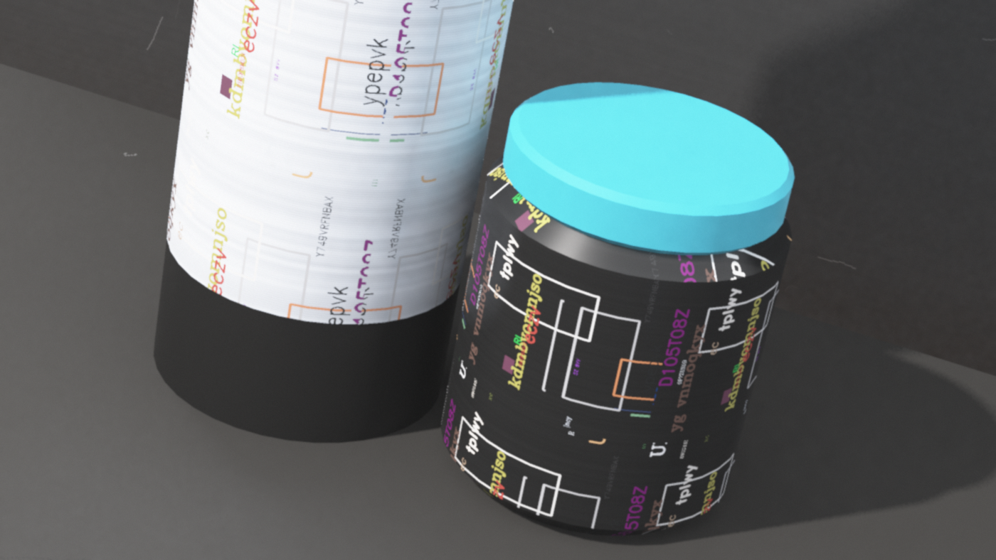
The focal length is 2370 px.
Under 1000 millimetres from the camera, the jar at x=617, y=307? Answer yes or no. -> yes
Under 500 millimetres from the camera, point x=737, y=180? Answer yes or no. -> no
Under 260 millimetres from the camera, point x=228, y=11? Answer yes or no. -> no
